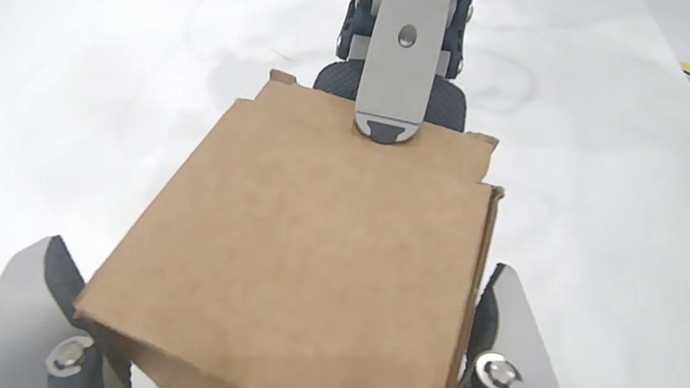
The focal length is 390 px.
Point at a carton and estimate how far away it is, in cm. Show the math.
Pixel: (298, 268)
Opposite edges: (136, 221), (470, 324)
Apparent size = √((470 - 136)² + (324 - 221)²) = 350 px
Actual size ≈ 8.6 cm
Distance = focal length · actual size / apparent size = 390 · 8.6 / 350 = 9.6 cm
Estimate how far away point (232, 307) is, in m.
0.088
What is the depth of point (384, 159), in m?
0.115
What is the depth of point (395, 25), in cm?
11.5
